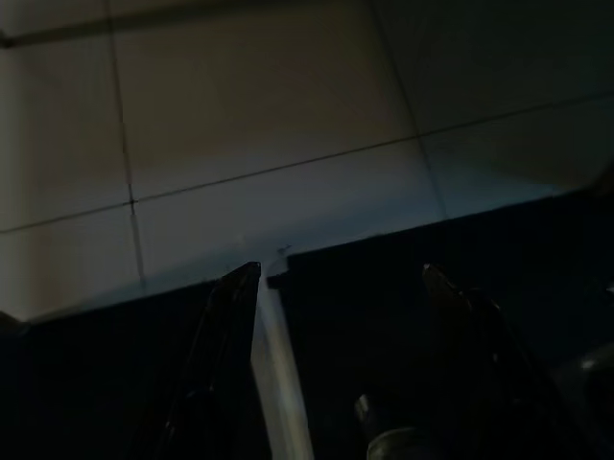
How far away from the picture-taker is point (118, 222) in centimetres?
75.5

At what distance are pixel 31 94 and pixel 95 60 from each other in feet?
0.494

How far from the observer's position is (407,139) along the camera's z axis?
0.809 meters

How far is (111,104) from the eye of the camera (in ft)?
2.681

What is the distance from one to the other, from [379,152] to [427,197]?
133mm

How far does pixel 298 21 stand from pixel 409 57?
0.838 feet

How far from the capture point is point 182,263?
2.381 feet

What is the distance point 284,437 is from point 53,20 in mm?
994

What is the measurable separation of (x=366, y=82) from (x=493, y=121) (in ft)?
0.923

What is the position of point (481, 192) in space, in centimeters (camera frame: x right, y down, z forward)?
(33.8, -7.6, 78.2)

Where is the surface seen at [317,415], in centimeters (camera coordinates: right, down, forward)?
(0.8, 31.4, 66.1)

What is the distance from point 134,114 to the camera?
0.812 meters

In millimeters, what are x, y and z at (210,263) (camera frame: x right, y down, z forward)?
(-189, 61, 725)

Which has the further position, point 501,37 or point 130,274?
point 501,37

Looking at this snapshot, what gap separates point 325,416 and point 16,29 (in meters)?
1.035

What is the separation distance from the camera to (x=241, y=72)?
0.834 m

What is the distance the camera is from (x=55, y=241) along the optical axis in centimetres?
75.1

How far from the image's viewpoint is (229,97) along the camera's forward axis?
0.822 m

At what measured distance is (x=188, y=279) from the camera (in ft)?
2.348
